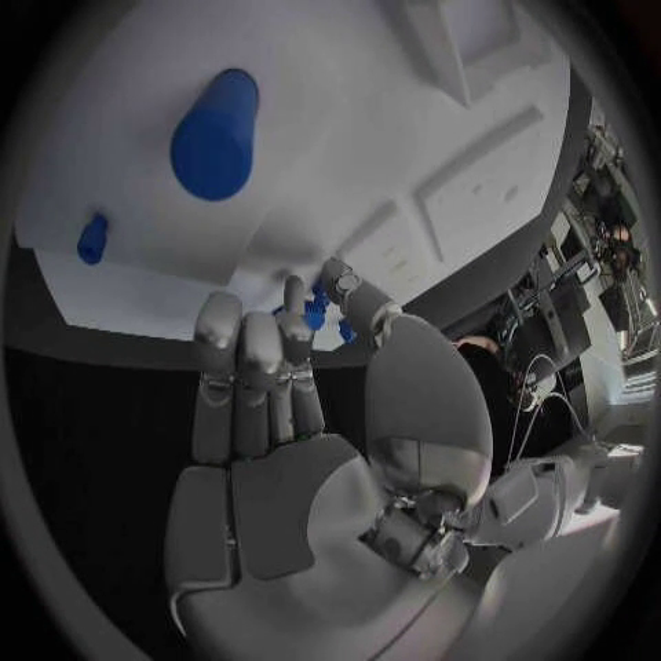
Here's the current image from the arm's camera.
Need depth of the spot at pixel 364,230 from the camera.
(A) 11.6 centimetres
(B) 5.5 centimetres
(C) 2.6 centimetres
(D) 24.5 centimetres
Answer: (A) 11.6 centimetres
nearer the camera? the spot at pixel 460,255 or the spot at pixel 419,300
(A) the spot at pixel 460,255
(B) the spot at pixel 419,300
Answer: (A) the spot at pixel 460,255
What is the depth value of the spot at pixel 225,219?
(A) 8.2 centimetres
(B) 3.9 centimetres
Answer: (A) 8.2 centimetres
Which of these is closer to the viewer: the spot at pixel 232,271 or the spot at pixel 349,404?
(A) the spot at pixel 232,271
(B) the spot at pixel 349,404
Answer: (A) the spot at pixel 232,271
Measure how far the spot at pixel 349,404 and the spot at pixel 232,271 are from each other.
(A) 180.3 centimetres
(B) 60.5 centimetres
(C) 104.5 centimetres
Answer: (C) 104.5 centimetres
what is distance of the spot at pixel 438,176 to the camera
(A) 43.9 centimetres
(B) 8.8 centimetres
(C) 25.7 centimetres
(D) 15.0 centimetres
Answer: (B) 8.8 centimetres
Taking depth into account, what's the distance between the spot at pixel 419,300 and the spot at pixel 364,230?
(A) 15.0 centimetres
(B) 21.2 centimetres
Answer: (B) 21.2 centimetres
